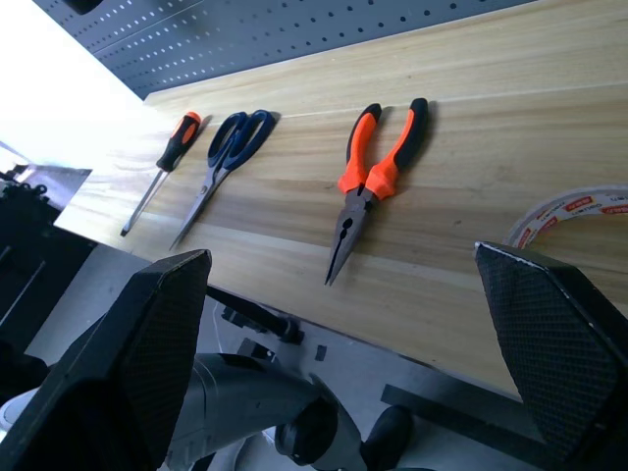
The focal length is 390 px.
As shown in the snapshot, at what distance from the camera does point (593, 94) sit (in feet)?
0.792

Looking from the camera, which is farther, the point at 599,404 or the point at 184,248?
the point at 184,248

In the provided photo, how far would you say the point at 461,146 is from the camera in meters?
0.275

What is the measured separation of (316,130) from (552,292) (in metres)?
0.336

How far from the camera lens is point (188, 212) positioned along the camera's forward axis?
42.2cm

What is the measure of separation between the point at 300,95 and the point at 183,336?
0.400 metres

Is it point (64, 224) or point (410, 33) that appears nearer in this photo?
point (410, 33)

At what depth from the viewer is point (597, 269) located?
18.8 centimetres

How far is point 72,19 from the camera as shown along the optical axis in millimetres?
640

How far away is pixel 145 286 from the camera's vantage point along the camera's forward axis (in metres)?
0.072

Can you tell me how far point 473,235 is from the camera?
233mm

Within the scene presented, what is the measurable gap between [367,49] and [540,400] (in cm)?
40.7

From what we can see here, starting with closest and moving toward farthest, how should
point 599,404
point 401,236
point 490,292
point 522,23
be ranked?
point 599,404 → point 490,292 → point 401,236 → point 522,23

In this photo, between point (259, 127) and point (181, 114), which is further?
point (181, 114)

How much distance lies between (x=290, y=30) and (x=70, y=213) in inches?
19.09

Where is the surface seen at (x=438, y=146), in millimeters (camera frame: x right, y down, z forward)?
(97, -66, 287)

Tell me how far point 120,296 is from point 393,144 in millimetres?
278

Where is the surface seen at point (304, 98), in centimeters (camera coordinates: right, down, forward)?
(-0.4, -15.2, 42.9)

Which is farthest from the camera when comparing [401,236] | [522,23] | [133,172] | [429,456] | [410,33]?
[429,456]

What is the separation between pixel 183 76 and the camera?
0.663 meters

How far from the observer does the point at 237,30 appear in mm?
507

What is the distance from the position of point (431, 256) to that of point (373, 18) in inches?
11.14

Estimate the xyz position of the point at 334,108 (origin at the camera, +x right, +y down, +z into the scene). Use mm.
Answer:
(26, -128, 389)
